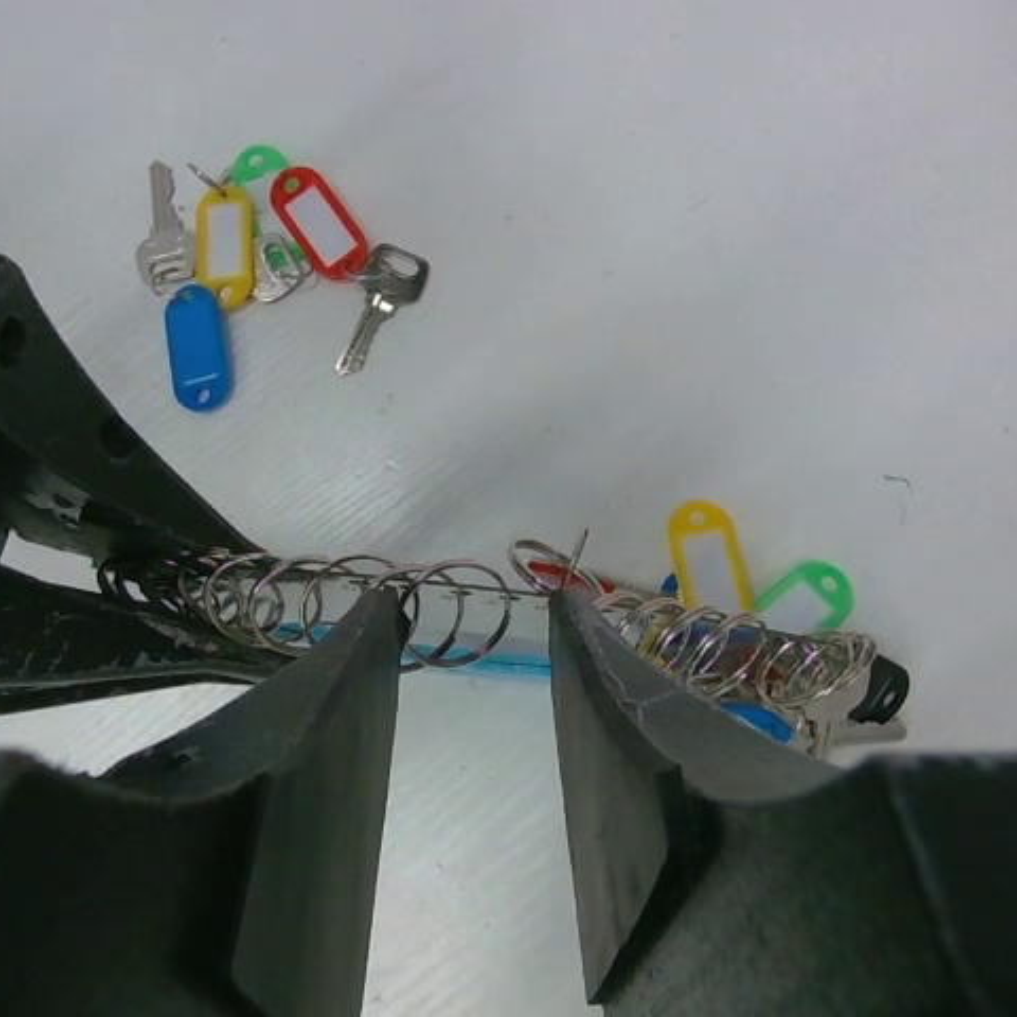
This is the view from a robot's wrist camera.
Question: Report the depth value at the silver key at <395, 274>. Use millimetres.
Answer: 306 millimetres.

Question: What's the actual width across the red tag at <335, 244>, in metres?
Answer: 0.02 metres.

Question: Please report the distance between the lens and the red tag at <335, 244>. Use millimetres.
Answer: 305 millimetres.

